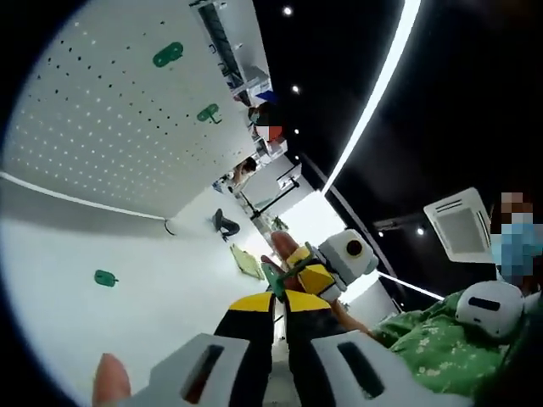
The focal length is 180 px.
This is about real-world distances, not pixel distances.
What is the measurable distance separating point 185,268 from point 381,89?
1.995m

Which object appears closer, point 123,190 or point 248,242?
point 123,190

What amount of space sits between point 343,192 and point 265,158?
2457 millimetres

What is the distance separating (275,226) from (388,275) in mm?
3935

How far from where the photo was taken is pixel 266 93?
3.035 metres

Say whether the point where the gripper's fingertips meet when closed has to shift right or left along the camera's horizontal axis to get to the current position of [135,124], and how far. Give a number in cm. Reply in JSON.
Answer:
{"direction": "left", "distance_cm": 22.3}

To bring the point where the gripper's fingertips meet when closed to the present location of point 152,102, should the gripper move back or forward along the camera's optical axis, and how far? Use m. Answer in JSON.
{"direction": "forward", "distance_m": 0.066}

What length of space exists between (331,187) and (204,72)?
5304mm

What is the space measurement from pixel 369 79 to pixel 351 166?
2261mm

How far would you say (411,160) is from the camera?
81.55 inches

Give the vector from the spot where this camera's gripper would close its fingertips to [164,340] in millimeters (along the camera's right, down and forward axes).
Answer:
(-205, 195, 89)

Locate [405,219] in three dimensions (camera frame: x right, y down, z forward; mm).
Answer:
(2679, 237, 3023)

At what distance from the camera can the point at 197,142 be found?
1.115 feet

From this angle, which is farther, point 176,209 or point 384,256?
point 384,256

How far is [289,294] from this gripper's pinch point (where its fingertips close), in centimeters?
2.5

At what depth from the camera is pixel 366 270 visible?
0.235 metres

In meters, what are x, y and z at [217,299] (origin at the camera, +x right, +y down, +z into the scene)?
(-0.180, 0.284, 0.481)

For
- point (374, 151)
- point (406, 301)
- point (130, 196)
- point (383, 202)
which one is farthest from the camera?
point (406, 301)

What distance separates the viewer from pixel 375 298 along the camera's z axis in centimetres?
479.9

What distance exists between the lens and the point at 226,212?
1297mm

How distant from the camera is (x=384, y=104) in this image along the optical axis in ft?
5.950

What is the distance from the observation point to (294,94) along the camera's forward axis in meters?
3.366

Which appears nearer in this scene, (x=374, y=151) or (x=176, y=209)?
(x=176, y=209)

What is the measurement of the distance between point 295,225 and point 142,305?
18.352ft

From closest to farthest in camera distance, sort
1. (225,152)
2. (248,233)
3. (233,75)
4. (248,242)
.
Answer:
(225,152) → (248,242) → (248,233) → (233,75)

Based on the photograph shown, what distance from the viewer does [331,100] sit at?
8.698 feet

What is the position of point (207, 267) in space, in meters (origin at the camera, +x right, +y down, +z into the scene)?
(-0.239, 0.208, 0.569)
